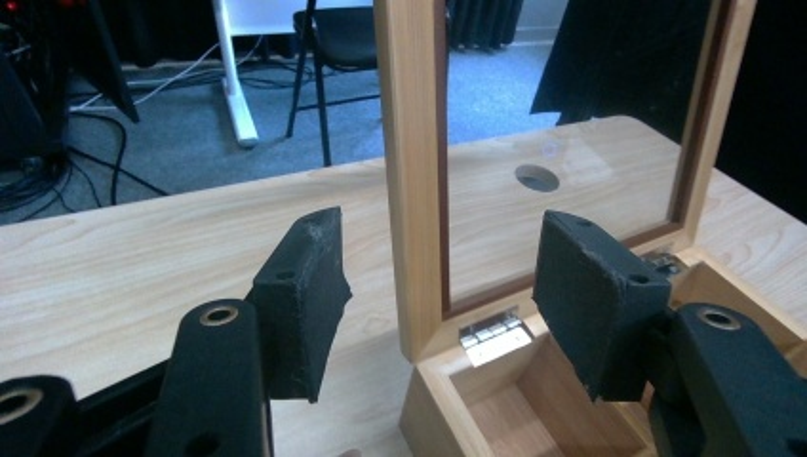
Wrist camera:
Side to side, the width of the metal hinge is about 0.02 meters.
